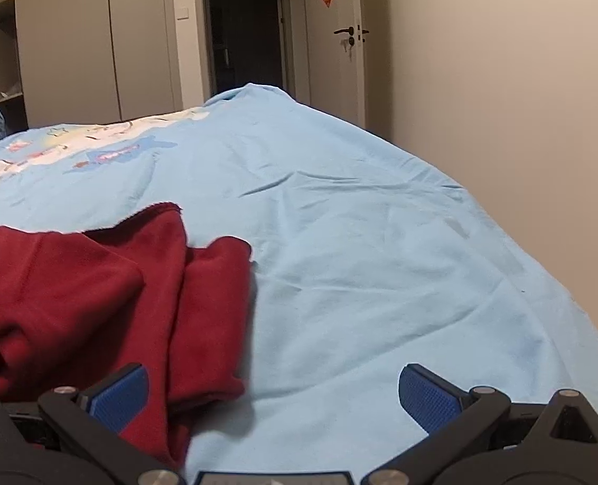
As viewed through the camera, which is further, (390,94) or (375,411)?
(390,94)

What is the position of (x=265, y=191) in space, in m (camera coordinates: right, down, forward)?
(-0.042, -0.066, 0.501)

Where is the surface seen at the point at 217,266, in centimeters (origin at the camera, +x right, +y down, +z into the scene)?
(-6.0, 1.7, 28.8)

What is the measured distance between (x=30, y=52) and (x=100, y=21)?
636 mm

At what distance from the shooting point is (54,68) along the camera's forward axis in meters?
2.407

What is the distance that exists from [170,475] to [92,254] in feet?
0.942

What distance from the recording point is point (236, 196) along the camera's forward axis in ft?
1.655

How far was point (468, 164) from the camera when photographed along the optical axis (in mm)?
1834

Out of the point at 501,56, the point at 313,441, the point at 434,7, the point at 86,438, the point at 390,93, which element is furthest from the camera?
the point at 390,93

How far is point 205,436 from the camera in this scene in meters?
0.189

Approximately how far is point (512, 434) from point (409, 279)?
0.717ft

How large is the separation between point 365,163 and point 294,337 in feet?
1.241

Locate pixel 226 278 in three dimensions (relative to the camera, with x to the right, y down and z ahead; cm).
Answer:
(-5.2, 2.6, 27.7)

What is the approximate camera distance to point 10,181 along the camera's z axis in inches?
31.77

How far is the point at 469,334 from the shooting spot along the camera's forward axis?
23.3 cm

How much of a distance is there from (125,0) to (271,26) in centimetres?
206.7

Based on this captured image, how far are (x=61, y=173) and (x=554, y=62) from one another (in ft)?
5.347

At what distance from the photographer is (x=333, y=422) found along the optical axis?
7.63 inches

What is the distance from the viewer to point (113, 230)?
1.171 ft

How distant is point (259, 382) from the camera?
0.732ft

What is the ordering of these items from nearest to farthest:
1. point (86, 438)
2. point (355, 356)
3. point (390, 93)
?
point (86, 438) < point (355, 356) < point (390, 93)

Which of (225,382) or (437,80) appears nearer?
(225,382)

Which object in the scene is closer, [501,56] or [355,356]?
[355,356]
